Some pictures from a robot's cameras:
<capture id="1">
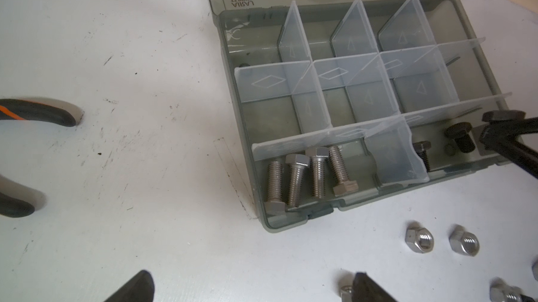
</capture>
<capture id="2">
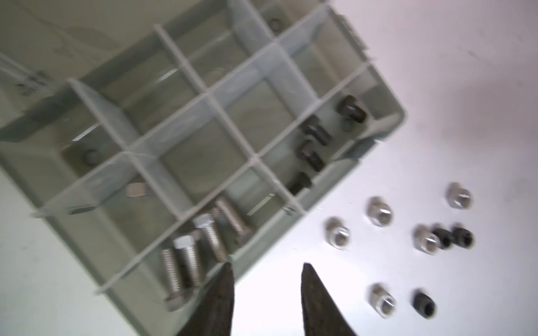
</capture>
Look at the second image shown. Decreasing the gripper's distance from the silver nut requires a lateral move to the right.
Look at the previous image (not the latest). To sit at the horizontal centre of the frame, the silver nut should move left.
